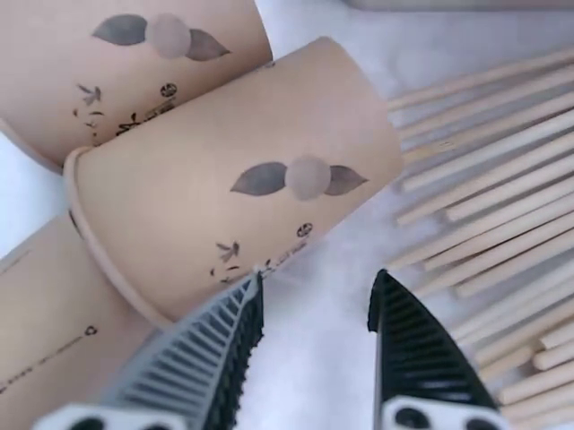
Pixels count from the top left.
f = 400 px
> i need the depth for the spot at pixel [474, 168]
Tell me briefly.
It's about 15.9 centimeters away.
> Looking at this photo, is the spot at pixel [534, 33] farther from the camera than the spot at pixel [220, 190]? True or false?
True
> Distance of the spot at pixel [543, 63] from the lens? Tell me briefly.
Depth: 15.2 centimeters.
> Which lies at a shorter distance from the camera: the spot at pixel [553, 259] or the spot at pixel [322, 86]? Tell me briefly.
The spot at pixel [322, 86] is closer.
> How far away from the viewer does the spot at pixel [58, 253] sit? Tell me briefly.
Roughly 13.2 centimeters.
